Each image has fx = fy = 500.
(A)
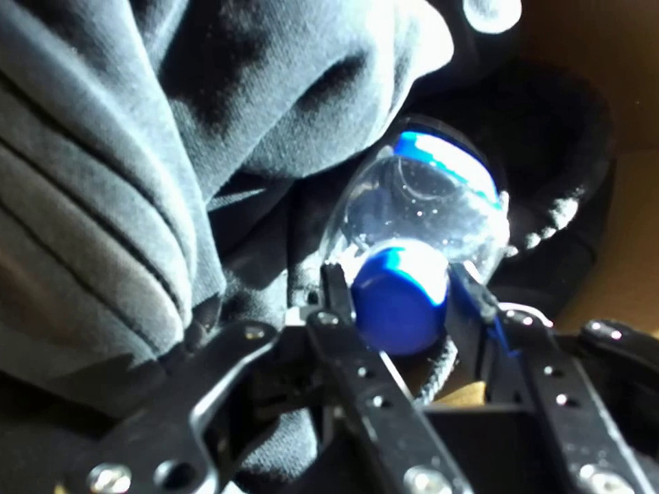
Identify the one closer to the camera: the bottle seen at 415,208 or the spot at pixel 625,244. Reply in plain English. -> That would be the bottle seen at 415,208.
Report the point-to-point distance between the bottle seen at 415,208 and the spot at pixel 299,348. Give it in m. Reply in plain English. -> About 0.089 meters apart.
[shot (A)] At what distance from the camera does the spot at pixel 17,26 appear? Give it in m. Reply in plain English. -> Roughly 0.101 meters from the viewpoint.
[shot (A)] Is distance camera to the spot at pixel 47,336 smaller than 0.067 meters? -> no
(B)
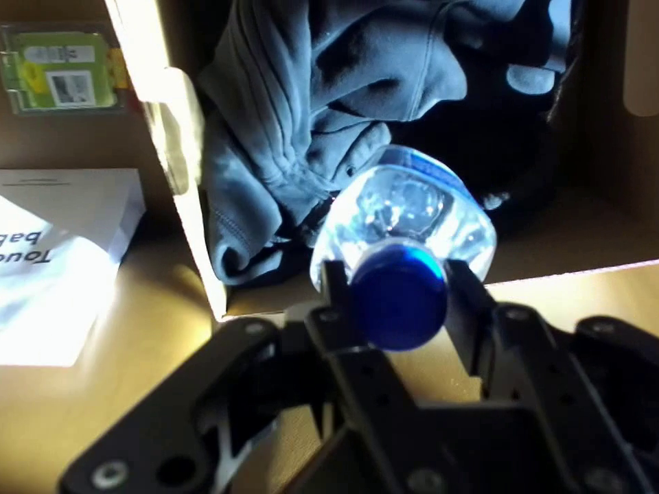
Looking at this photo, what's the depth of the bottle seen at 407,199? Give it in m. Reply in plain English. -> 0.195 meters, roughly.
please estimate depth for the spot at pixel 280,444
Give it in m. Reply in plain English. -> Roughly 0.382 meters.
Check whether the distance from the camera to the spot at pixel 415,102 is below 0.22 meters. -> no
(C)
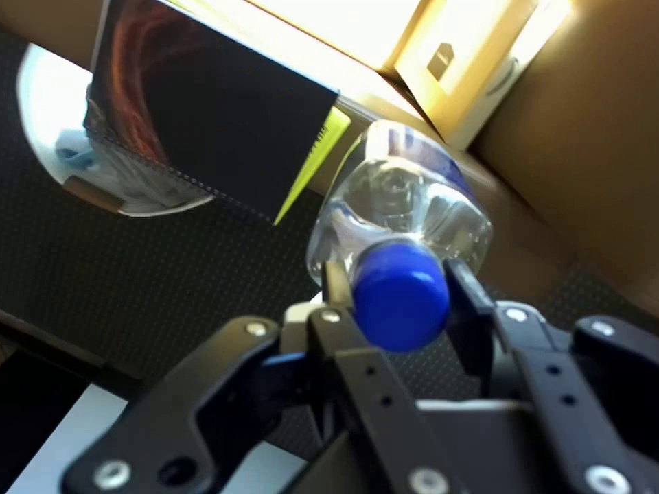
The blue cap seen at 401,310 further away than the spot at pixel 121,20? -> no
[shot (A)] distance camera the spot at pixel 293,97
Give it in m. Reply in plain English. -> 0.158 meters from the camera.
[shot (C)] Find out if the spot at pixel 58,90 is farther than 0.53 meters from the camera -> yes
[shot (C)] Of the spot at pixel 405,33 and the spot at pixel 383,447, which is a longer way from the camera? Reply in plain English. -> The spot at pixel 405,33 is further away.
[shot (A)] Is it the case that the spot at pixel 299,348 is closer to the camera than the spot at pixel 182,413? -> no
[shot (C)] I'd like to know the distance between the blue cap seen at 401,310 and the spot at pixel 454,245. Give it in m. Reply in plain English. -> Looks like 0.060 meters.
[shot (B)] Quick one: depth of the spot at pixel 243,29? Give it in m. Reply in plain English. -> Depth: 0.390 meters.
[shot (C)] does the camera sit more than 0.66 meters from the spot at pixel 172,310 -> yes
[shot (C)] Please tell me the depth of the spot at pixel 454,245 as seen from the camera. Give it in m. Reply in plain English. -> Around 0.210 meters.
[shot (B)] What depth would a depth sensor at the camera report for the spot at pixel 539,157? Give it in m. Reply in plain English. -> 0.447 meters, roughly.
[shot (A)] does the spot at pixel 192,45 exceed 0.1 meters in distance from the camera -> yes
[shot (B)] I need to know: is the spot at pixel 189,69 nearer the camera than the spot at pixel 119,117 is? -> yes
